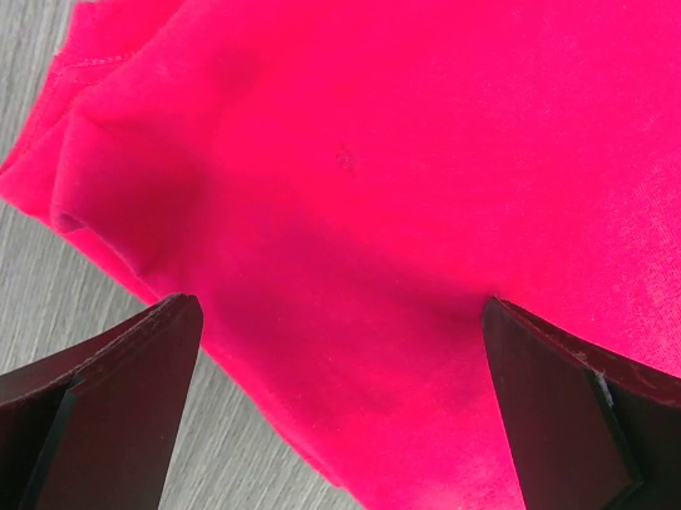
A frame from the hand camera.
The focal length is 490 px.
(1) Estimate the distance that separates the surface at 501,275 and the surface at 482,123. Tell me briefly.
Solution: Approximately 4.4 cm.
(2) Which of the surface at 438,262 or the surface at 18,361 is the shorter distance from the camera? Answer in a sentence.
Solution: I'd say the surface at 438,262.
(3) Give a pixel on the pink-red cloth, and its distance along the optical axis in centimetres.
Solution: 427,168, 13.6 cm
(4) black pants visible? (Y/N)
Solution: N
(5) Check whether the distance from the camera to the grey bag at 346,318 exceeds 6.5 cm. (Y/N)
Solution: There isn't a grey bag in this view.
